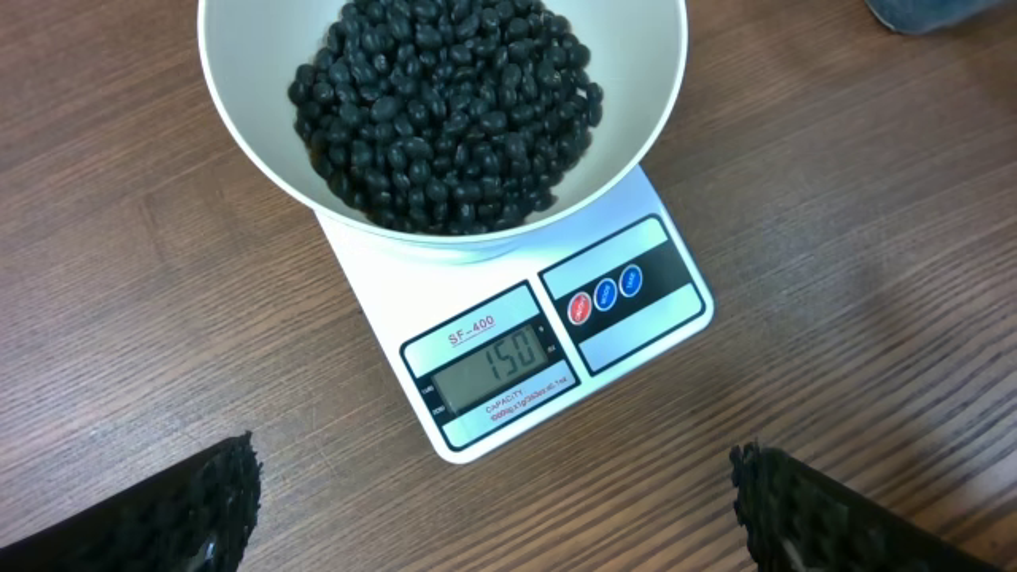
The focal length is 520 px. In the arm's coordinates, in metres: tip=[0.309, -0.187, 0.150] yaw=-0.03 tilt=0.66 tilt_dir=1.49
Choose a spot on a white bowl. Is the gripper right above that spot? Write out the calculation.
White bowl: at (259, 34)
Spot straight below the gripper: (494, 425)
Gap right in the image ≈ -0.096 m
Gap up in the image ≈ 0.151 m
Image right, in the arm's axes = (cos(yaw), sin(yaw)) = (cos(-0.03), sin(-0.03)) = (1.000, -0.030)
Image up, in the arm's axes = (-sin(yaw), cos(yaw)) = (0.030, 1.000)
Move = gap right * image right + gap up * image up = -0.096 * (1.000, -0.030) + 0.151 * (0.030, 1.000) = (-0.091, 0.154) m
Goal = tip + move = (0.309, -0.187) + (-0.091, 0.154) = (0.218, -0.033) m
Distance to move = sqrt((-0.091)^2 + 0.154^2) = 0.179 m
Lined up (within 0.02 m)? 0.179 >= 0.02, so no
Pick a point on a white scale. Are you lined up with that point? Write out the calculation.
White scale: at (510, 331)
Spot straight below the gripper: (494, 425)
Gap right in the image ≈ 0.007 m
Gap up in the image ≈ 0.043 m
Image right, in the arm's axes = (cos(yaw), sin(yaw)) = (cos(-0.03), sin(-0.03)) = (1.000, -0.030)
Image up, in the arm's axes = (-sin(yaw), cos(yaw)) = (0.030, 1.000)
Move = gap right * image right + gap up * image up = 0.007 * (1.000, -0.030) + 0.043 * (0.030, 1.000) = (0.008, 0.043) m
Goal = tip + move = (0.309, -0.187) + (0.008, 0.043) = (0.317, -0.144) m
Distance to move = sqrt(0.008^2 + 0.043^2) = 0.044 m
Lined up (within 0.02 m)? 0.044 >= 0.02, so no
